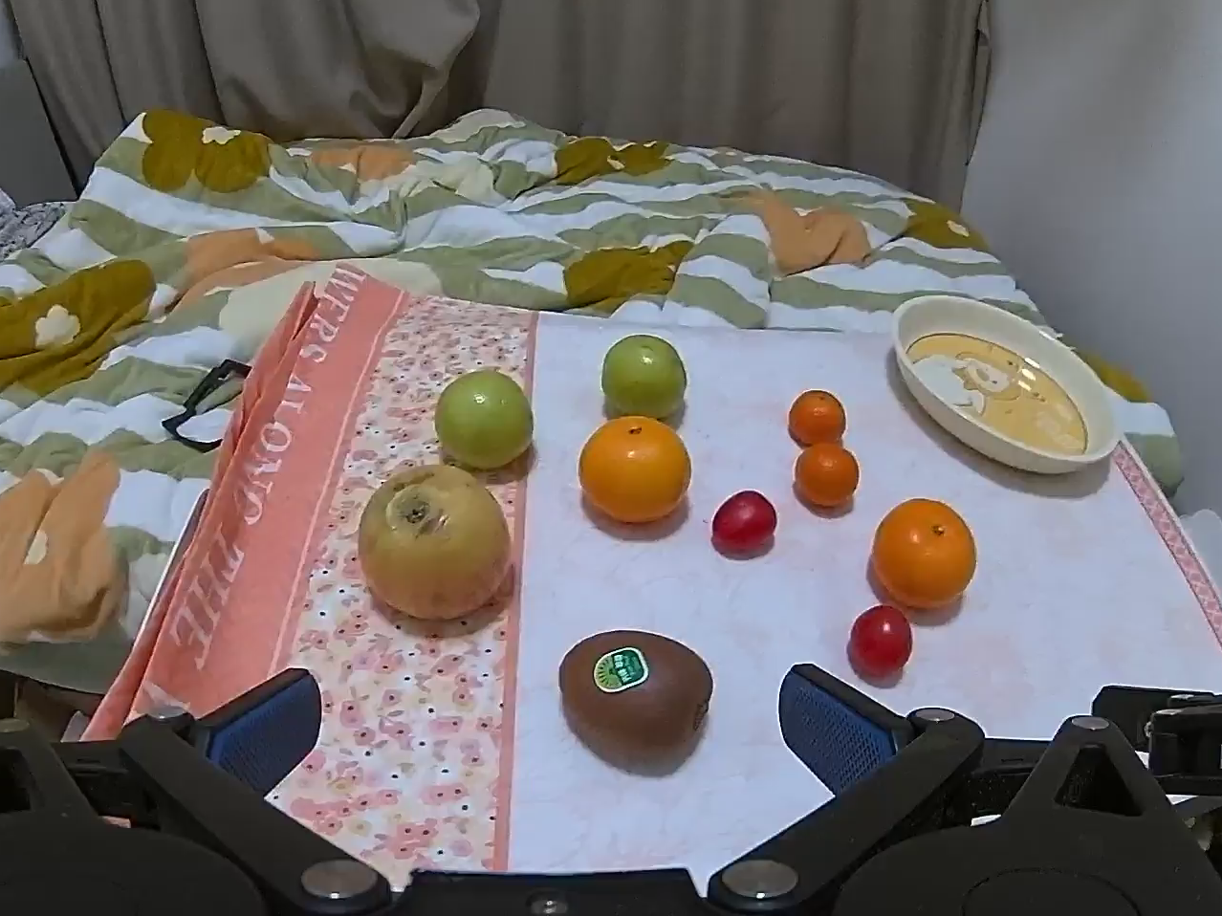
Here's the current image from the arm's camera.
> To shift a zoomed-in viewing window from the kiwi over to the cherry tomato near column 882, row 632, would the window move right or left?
right
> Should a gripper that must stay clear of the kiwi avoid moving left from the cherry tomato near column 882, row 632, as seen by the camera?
yes
